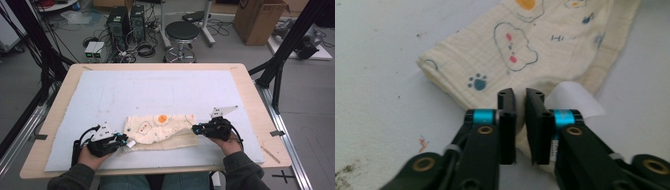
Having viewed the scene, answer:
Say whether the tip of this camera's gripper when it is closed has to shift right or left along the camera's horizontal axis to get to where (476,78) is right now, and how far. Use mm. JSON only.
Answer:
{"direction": "left", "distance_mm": 33}

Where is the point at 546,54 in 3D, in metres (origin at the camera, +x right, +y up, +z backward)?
(0.045, 0.042, -0.176)

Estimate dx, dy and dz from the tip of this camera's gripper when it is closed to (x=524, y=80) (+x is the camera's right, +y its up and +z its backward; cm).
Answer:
(1.0, 2.1, -4.3)

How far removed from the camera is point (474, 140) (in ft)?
0.202

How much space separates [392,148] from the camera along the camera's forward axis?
127 mm

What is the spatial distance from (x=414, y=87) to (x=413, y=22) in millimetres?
112

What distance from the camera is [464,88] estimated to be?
0.142 metres

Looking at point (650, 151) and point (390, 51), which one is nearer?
point (650, 151)

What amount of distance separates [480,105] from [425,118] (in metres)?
0.049

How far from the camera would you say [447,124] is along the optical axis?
5.45 inches

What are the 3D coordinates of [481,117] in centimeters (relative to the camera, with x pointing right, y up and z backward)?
(-1.0, -1.1, -8.1)

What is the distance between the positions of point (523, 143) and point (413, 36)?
185 millimetres

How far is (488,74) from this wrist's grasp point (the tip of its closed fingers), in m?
0.057

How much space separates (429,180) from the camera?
0.158ft

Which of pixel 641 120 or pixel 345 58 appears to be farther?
pixel 345 58

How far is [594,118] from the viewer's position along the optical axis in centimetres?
13.8

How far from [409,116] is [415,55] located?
0.077 meters

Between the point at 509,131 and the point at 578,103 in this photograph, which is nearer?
the point at 509,131

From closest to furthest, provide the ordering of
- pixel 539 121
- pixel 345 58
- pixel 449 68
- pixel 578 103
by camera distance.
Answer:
pixel 539 121
pixel 578 103
pixel 449 68
pixel 345 58

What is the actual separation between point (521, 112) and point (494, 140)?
44 millimetres

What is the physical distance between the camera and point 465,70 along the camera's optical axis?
154mm

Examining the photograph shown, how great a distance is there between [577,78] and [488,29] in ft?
0.345

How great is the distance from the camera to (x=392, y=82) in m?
0.164

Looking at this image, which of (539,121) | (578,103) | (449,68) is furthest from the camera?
(449,68)

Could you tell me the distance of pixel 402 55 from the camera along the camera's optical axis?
18.6 centimetres

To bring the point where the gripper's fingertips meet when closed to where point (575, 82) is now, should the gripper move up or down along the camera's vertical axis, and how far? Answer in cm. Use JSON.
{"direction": "up", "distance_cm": 1.9}

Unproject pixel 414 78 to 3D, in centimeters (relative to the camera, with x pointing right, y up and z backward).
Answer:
(-8.6, 1.6, -16.7)
